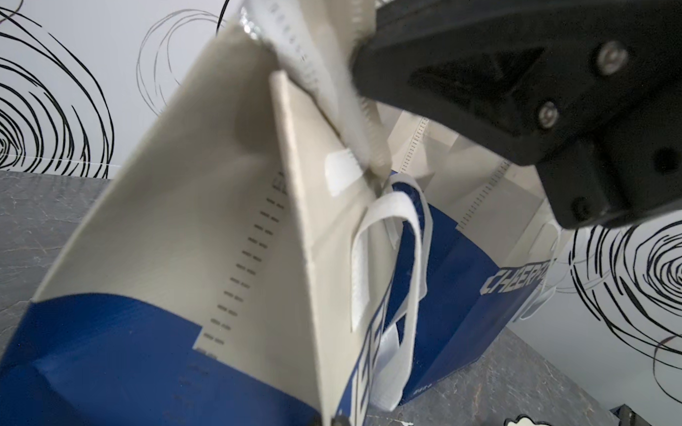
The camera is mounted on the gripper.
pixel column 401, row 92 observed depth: 100mm
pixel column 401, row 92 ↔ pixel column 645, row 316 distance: 737mm
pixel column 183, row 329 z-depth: 94mm
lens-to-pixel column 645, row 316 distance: 593mm
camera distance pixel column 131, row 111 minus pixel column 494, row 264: 229mm
